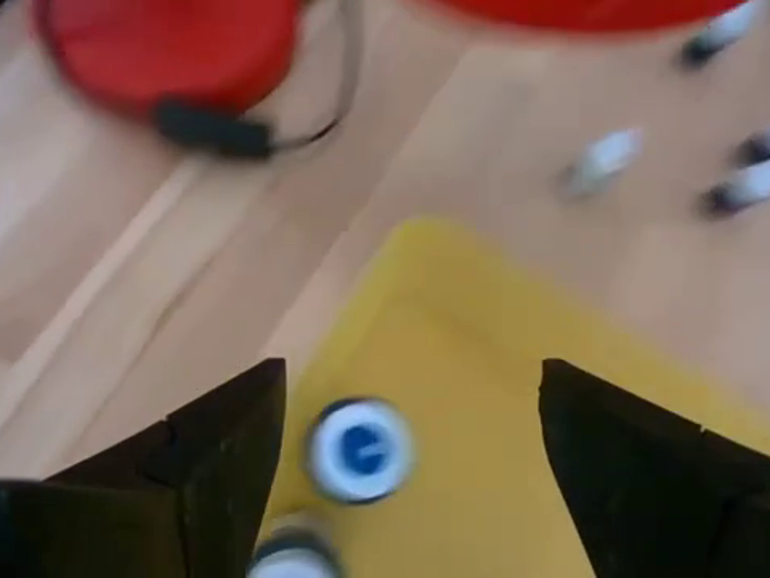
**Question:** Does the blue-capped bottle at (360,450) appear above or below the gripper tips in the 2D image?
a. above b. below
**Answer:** b. below

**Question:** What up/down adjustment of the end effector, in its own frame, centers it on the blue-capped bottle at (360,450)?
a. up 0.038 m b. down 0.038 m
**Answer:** b. down 0.038 m

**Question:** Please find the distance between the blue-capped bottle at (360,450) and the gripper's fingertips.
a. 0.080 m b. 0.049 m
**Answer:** b. 0.049 m

